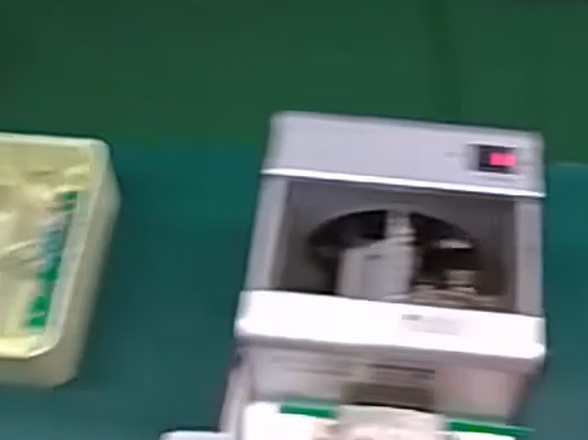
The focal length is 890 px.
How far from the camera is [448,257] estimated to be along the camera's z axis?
444 mm

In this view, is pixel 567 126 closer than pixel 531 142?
No

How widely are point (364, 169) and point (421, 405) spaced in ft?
0.368

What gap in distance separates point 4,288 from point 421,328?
26.4 cm

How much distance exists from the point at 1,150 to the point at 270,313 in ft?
0.864

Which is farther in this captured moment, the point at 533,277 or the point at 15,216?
the point at 15,216

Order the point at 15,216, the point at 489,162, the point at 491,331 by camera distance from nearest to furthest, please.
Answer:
1. the point at 491,331
2. the point at 489,162
3. the point at 15,216

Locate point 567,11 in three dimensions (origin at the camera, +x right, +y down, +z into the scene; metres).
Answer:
(0.218, -0.166, 0.713)

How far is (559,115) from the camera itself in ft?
2.352

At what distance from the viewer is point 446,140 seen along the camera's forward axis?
0.418 metres

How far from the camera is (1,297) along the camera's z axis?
511mm

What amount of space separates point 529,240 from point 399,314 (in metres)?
0.073

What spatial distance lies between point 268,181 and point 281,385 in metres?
0.093

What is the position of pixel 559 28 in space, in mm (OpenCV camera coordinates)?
(213, -153, 714)

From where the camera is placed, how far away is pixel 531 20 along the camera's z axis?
0.722 metres

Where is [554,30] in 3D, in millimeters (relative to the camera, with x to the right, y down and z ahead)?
(209, -151, 715)

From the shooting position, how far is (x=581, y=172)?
0.530m

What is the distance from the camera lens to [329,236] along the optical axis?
1.446 ft

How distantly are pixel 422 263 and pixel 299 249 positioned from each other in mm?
63

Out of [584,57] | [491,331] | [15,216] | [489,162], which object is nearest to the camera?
[491,331]

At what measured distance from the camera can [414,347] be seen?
1.180ft

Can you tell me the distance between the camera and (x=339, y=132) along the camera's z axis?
0.421 m

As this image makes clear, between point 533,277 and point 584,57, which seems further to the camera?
point 584,57
